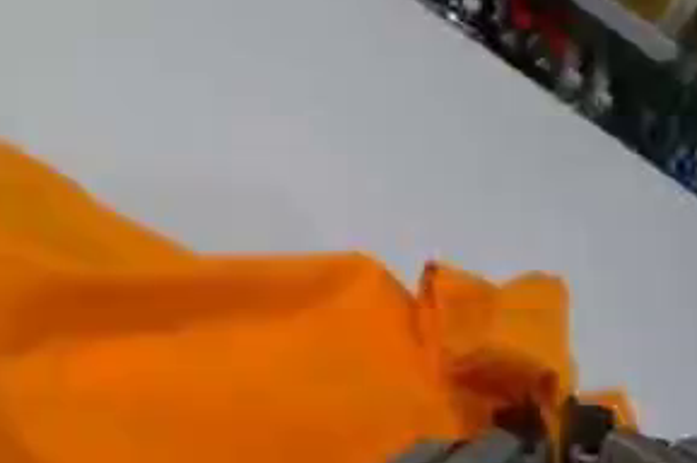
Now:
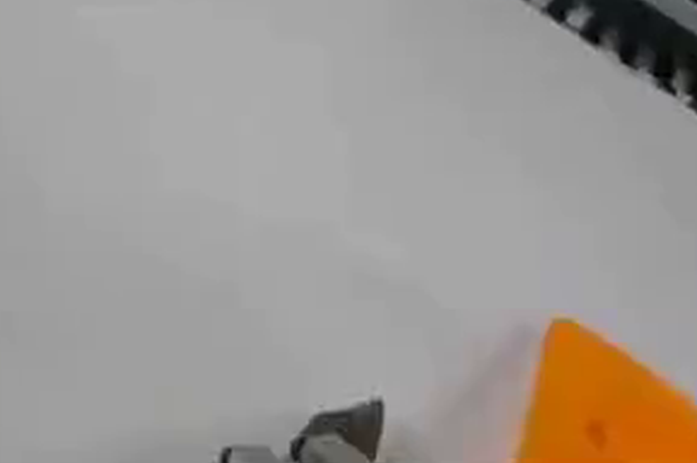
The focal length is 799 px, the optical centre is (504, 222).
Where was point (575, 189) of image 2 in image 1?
[147, 27]
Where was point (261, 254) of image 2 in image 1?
out of view
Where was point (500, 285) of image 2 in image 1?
out of view
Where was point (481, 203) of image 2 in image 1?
out of view
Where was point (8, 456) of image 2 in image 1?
out of view
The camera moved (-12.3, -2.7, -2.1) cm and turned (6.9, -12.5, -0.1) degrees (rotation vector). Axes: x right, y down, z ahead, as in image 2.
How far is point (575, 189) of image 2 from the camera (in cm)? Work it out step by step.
Same point in image 1: (147, 27)
Lens distortion: small
With the camera's turn undone = (147, 27) rotated by (-6.9, 12.5, 0.1) degrees = (346, 136)
Disparity in x = 346 - 575 = -229 px
Pixels from centre = 346 - 504 = -158 px
Depth = (focal length * move right - pixels from centre * move ahead) / disparity = (799 * (-12.3) - (-158) * (-2.1)) / (-229) = (-9827.7 - 331.8) / (-229) = -10159.5 / (-229) = 44.4 cm
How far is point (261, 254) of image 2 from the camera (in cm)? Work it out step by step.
Same point in image 1: out of view, so can't triangulate
Depth by eye ~ 27.9 cm
